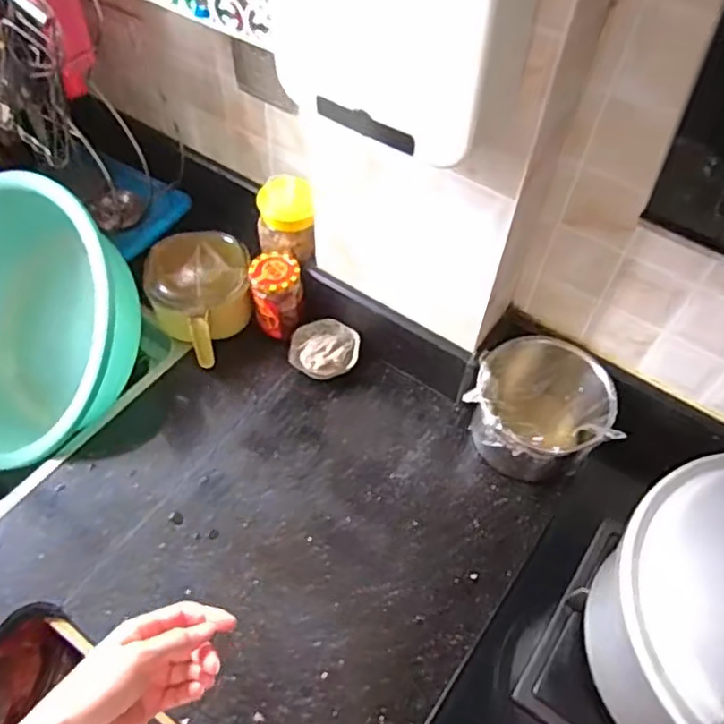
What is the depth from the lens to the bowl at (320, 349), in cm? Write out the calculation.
Edge pixels: (288, 349), (360, 349)
Actual size parallel to the image plane ≈ 9.9 cm
Size in pixels = 360 − 288 = 72 px
Focal length ≈ 620 px
Depth = focal length × actual size / size in pixels = 620 × 9.9 / 72 = 85.2 cm
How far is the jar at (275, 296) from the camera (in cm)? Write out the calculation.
Edge pixels: (270, 251), (284, 341)
Actual size parallel to the image plane ≈ 12.4 cm
Size in pixels = √((284 − 270)² + (341 − 251)²) = 91 px
Depth = focal length × actual size / size in pixels = 620 × 12.4 / 91 = 84.5 cm
